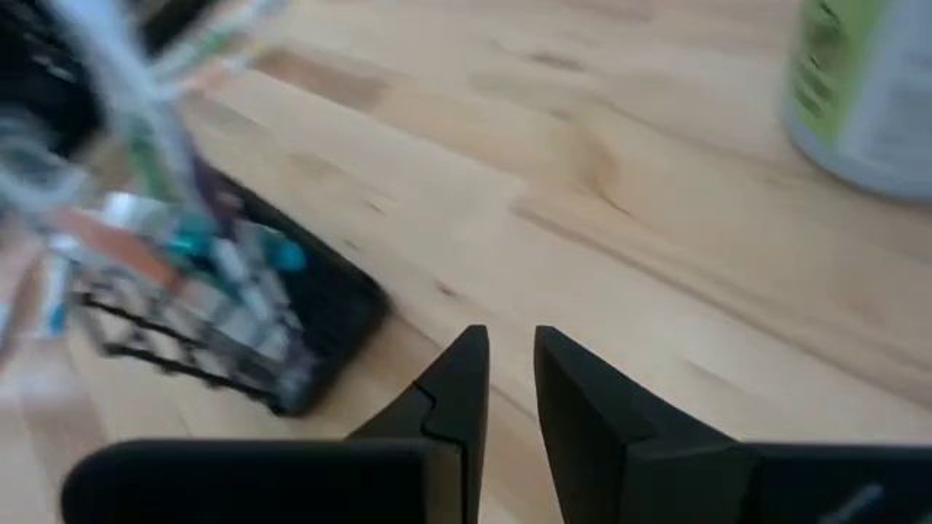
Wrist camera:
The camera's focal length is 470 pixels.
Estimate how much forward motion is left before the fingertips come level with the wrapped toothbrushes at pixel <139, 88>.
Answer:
8 cm more.
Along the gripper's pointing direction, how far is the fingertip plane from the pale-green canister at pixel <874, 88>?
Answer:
That'd be 7 cm.
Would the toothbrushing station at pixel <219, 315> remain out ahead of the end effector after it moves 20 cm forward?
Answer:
No.
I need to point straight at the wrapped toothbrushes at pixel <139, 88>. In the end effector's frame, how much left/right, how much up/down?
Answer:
The gripper should go 12 cm left and 6 cm up.
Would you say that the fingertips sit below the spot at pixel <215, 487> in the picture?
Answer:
No.
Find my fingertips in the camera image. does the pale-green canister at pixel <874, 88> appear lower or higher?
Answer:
The pale-green canister at pixel <874, 88> is higher in the camera image.
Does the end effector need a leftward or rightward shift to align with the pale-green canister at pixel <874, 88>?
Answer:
Going by the photo, right.
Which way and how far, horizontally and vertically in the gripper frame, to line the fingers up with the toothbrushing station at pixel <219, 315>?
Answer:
Move 11 cm left and 3 cm down.
